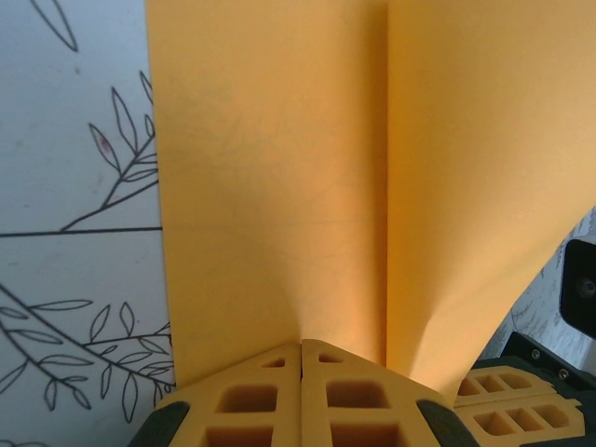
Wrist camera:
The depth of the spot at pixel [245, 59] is 6 cm.
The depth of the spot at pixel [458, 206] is 9 cm.
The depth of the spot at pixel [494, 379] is 15 cm.
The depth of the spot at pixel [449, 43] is 8 cm.
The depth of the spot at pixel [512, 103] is 8 cm.
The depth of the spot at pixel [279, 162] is 7 cm.
